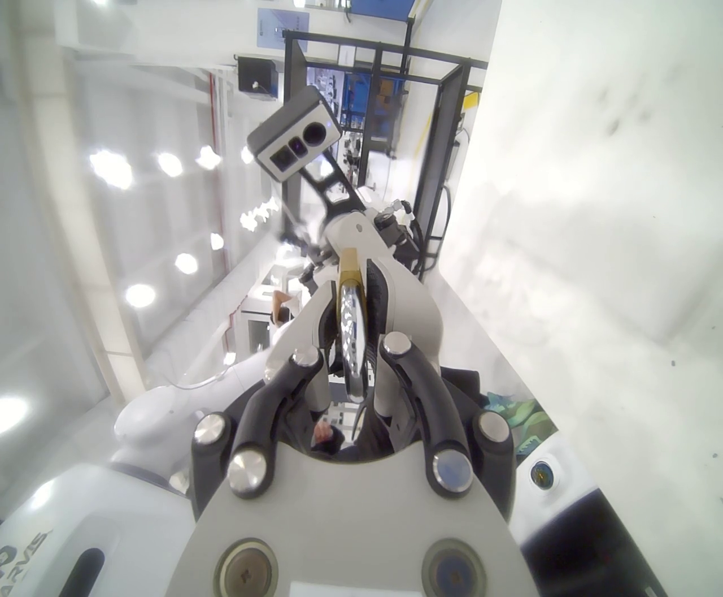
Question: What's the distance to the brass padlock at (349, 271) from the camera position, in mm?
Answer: 125

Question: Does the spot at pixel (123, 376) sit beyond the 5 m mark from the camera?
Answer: no

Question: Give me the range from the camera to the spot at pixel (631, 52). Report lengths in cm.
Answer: 16.7

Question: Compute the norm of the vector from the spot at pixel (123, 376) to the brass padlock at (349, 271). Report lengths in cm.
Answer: 482.7

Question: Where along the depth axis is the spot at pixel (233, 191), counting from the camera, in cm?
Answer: 492.2

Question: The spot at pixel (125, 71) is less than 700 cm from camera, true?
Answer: yes

